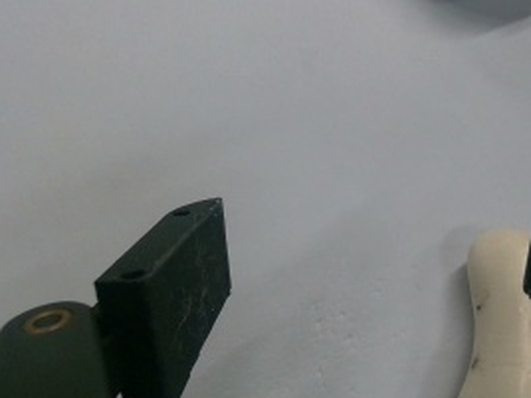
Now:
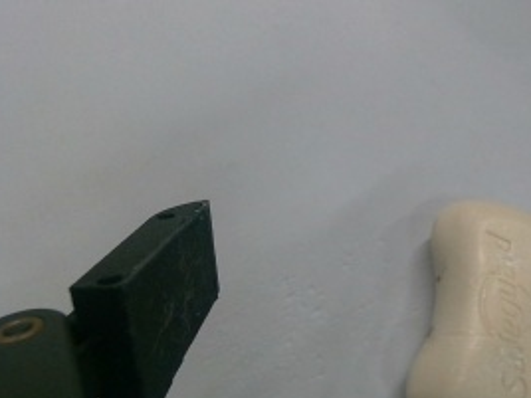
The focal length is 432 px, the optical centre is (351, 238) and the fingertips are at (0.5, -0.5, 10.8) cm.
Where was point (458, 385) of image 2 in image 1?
out of view
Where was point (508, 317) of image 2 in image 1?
out of view
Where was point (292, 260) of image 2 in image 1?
[320, 283]
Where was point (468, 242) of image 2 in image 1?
[513, 270]
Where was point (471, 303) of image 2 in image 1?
[522, 332]
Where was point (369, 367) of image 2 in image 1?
out of view
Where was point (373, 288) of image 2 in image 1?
[406, 316]
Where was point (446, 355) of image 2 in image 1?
[499, 388]
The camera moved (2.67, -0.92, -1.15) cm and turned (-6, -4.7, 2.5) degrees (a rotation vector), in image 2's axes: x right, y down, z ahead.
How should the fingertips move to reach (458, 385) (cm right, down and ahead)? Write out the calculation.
Same point in image 1: out of view, so can't triangulate
Depth by eye ≈ 13.9 cm
Right of the camera = (x − centre x) × depth / focal length = (458 − 351) × 13.9 / 432 = 3.4 cm
Down from the camera = (y − centre y) × depth / focal length = (385 − 238) × 13.9 / 432 = 4.7 cm
From the fingertips = (right, down, depth) − fingertips = (3.4, 4.7, 13.9) − (0.5, -0.5, 10.8) = (2.9, 5.2, 3.1) cm
If I closed now, would that point be between the fingertips? no
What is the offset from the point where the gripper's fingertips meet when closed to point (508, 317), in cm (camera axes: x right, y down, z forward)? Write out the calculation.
Same point in image 1: out of view, so can't triangulate
Depth by eye ≈ 14.8 cm
Right of the camera = (x − centre x) × depth / focal length = (508 − 351) × 14.8 / 432 = 5.4 cm
Down from the camera = (y − centre y) × depth / focal length = (317 − 238) × 14.8 / 432 = 2.7 cm
From the fingertips = (right, down, depth) − fingertips = (5.4, 2.7, 14.8) − (0.5, -0.5, 10.8) = (4.9, 3.2, 4.0) cm
If I closed now, would that point be between the fingertips? no
